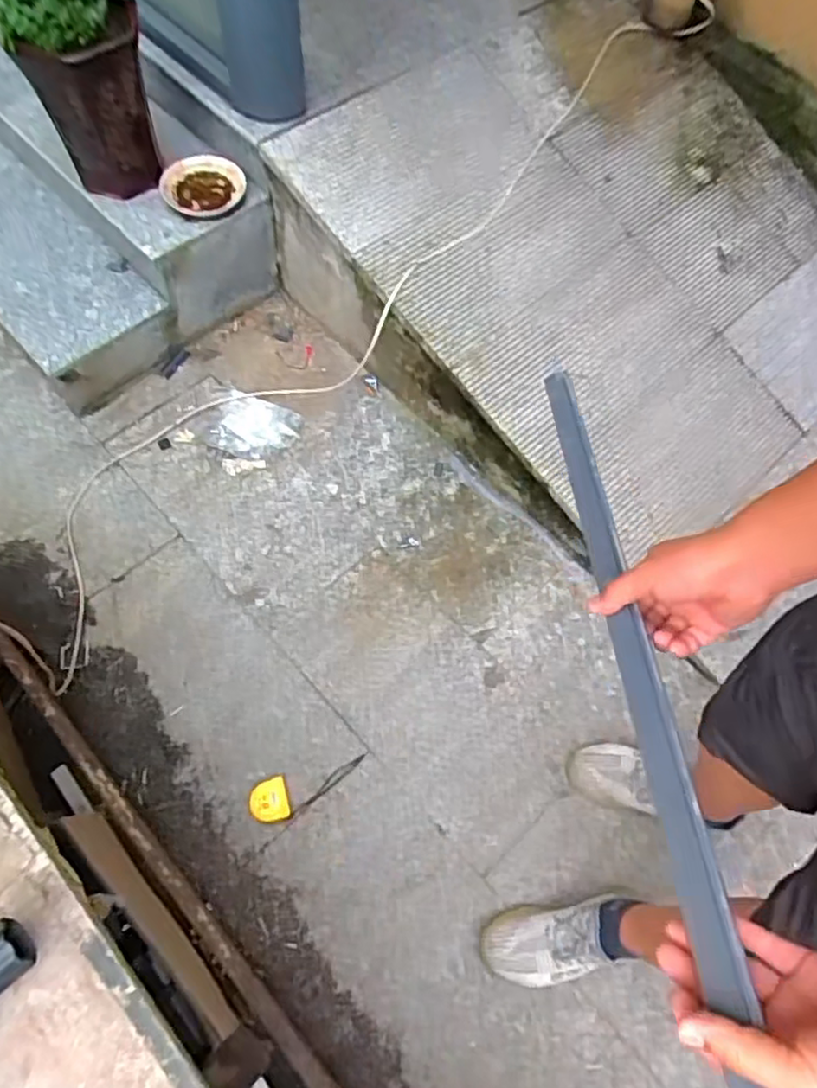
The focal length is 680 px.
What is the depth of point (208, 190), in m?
1.466
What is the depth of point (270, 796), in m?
1.172
